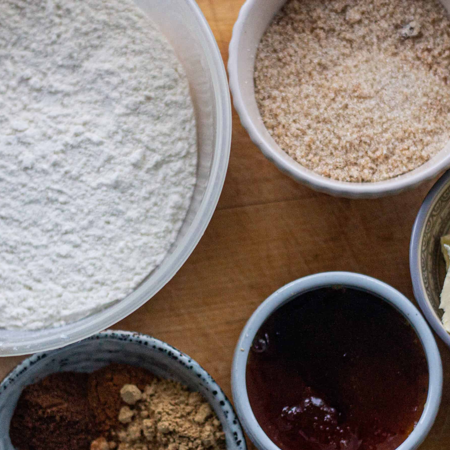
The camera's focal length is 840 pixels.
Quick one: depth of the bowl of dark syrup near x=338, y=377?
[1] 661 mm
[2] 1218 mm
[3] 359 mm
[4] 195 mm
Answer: 3
